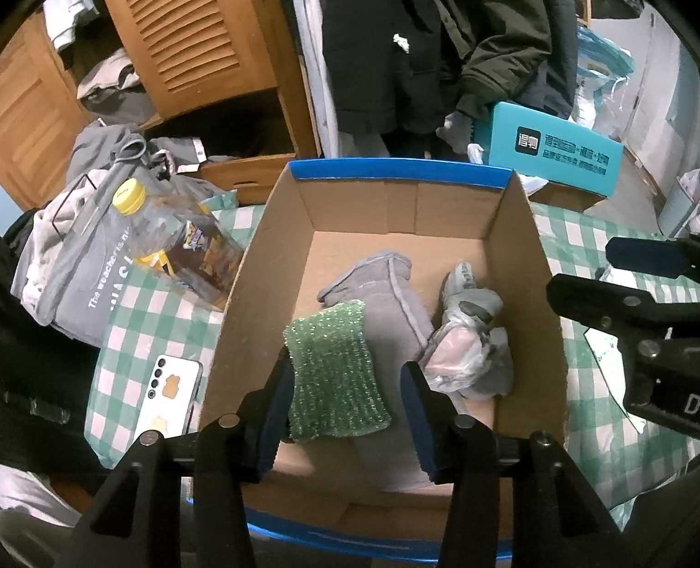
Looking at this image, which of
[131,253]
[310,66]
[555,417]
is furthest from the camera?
[310,66]

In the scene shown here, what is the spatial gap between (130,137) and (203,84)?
27.3 cm

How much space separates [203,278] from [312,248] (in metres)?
0.140

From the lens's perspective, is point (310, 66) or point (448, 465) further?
point (310, 66)

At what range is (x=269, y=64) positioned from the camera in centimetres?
45.6

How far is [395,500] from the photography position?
193mm

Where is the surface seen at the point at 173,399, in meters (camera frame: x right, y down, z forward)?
(-0.206, 0.133, 0.260)

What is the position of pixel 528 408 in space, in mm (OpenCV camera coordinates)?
(132, 90, 160)

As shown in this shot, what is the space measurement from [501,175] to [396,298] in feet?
0.508

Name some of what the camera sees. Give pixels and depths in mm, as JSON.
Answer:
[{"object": "crumpled grey plastic bag", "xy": [468, 348], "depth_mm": 169}, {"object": "green sparkly scrubbing cloth", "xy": [336, 375], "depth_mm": 204}, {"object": "grey fabric mitt", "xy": [393, 293], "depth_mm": 237}]

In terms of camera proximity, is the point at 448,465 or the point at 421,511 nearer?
the point at 448,465

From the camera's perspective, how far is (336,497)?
20.0 centimetres

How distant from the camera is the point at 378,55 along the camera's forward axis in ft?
1.218

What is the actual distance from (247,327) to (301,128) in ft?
2.063

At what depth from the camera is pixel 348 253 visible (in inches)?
12.94

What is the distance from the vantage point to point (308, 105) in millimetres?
631

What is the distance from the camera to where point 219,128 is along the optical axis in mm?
825

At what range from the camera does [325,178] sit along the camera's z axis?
0.883 feet
